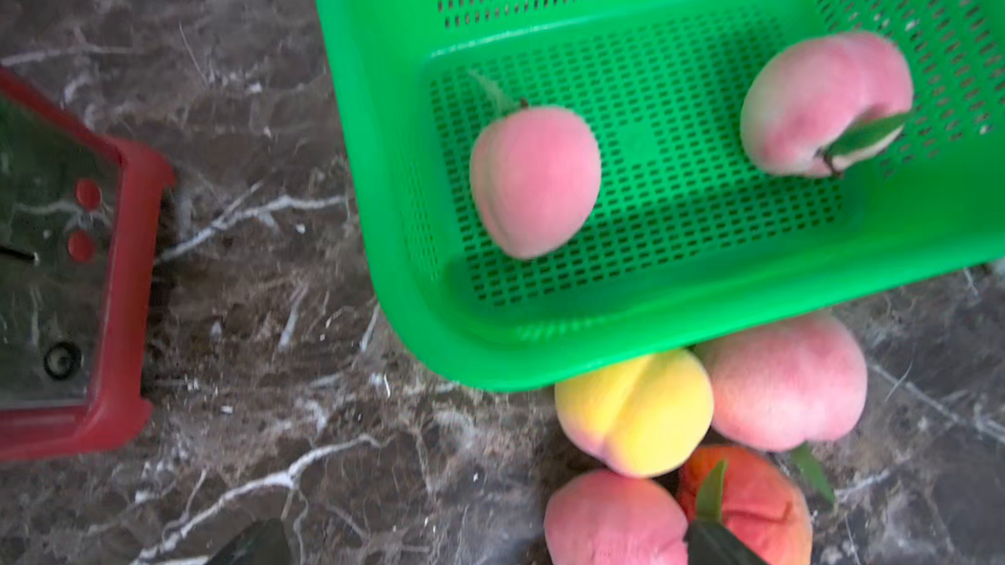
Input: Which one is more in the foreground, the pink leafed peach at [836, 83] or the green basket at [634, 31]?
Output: The pink leafed peach
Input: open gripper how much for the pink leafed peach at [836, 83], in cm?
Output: 5.8 centimetres
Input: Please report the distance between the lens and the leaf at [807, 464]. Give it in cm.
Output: 22.8 centimetres
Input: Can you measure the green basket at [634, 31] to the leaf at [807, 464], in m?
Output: 0.295 metres
